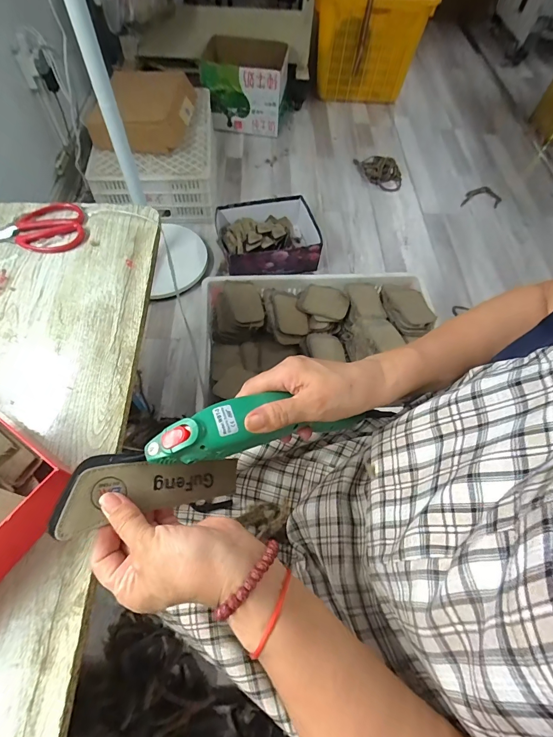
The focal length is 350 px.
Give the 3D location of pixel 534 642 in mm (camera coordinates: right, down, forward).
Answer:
(91, 96, 122)

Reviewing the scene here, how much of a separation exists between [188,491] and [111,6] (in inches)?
80.68

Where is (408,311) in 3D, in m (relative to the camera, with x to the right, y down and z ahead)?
(0.342, -0.146, 0.926)

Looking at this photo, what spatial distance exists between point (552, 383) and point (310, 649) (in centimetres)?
21.8

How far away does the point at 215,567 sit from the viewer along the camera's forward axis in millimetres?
221

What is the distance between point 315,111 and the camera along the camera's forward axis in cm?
189.1

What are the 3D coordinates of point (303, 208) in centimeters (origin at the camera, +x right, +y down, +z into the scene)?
(9.8, -59.2, 132.8)

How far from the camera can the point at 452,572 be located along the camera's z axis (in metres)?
0.179

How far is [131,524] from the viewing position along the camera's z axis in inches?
9.58

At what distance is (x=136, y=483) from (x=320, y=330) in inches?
29.22

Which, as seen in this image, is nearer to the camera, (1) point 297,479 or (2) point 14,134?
(1) point 297,479

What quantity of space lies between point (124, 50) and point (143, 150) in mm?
986

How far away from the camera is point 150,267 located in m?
0.524

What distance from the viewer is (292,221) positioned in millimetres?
1365

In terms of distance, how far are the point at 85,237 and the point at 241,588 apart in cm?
55.6

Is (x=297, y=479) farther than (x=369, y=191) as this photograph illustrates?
No

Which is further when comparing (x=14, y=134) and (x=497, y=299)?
(x=14, y=134)

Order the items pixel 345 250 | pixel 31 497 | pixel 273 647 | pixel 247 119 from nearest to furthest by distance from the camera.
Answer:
1. pixel 273 647
2. pixel 31 497
3. pixel 345 250
4. pixel 247 119

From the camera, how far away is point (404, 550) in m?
0.229

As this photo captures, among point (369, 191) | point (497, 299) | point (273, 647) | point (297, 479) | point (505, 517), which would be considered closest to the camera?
point (505, 517)

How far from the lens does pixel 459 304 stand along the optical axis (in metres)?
1.236

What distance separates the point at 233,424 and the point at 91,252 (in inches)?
16.50

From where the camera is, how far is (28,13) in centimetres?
112.0
